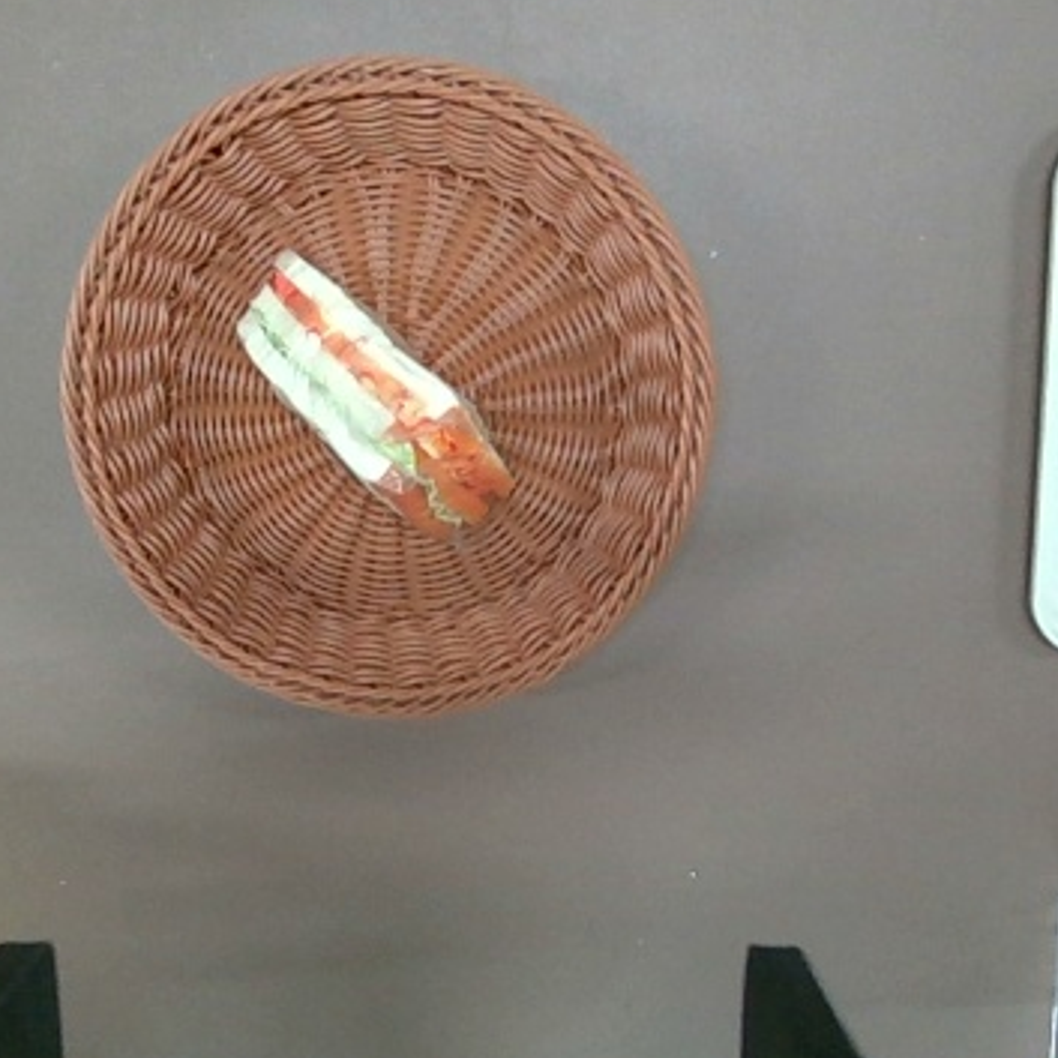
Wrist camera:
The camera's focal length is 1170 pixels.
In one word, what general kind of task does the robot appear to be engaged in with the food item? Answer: Handling
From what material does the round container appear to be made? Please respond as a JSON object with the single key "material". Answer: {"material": "wicker"}
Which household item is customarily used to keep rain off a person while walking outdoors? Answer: An umbrella
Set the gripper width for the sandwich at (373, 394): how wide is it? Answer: 4.8 cm
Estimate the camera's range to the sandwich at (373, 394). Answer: 46.7 cm
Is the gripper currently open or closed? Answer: The gripper is open.
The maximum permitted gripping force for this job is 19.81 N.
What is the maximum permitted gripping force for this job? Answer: The maximum permitted gripping force is 19.81 N.
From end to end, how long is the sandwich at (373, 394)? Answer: 14.5 cm
